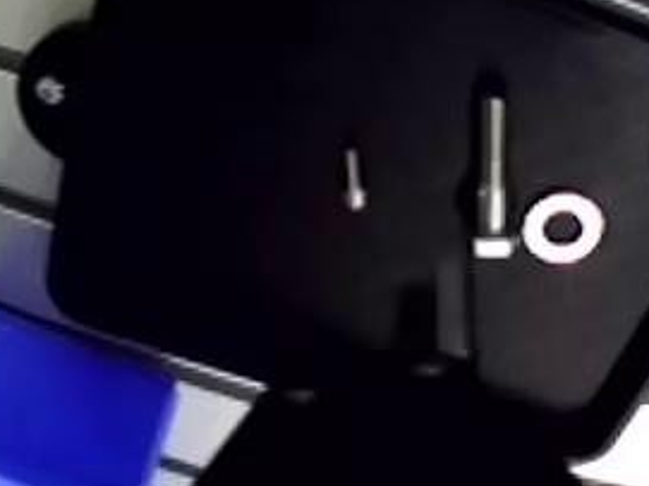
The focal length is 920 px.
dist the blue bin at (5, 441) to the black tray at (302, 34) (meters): 0.155
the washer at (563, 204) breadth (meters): 0.025
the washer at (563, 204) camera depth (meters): 0.274
